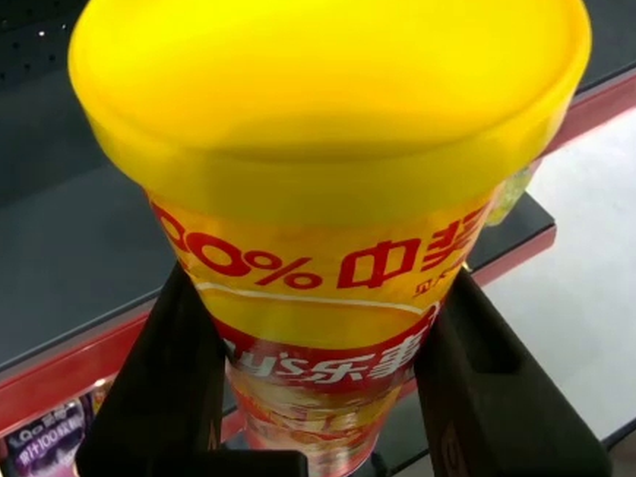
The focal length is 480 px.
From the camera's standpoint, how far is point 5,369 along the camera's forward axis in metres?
0.303

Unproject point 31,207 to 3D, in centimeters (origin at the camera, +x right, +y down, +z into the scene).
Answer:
(-24.1, -2.6, 38.0)

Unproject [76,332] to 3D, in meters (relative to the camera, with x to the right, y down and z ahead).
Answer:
(-0.169, 0.066, 0.319)

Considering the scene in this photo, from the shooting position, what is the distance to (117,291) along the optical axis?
1.105 feet

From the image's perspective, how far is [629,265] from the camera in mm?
1469

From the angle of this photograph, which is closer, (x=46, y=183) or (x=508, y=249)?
(x=46, y=183)

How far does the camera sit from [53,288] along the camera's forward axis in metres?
0.338

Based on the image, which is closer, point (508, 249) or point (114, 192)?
point (114, 192)

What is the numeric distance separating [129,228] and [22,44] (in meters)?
0.240

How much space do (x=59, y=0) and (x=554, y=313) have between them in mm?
1371

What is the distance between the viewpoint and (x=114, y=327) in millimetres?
323

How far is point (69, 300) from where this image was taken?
0.332 m

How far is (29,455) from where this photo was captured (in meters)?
0.637

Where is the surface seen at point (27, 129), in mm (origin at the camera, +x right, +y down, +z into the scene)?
(-277, -104, 431)

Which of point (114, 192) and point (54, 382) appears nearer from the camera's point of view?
point (54, 382)

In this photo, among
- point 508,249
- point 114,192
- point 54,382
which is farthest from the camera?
point 508,249

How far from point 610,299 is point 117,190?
142.6 centimetres

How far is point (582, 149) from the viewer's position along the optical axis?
1.632 m

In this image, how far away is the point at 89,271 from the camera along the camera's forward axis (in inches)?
13.63

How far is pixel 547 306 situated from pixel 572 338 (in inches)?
4.02

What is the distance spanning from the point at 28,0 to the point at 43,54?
5.3cm

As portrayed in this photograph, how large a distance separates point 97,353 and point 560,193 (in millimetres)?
1549

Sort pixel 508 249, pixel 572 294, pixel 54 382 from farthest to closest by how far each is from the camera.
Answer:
pixel 572 294 > pixel 508 249 > pixel 54 382
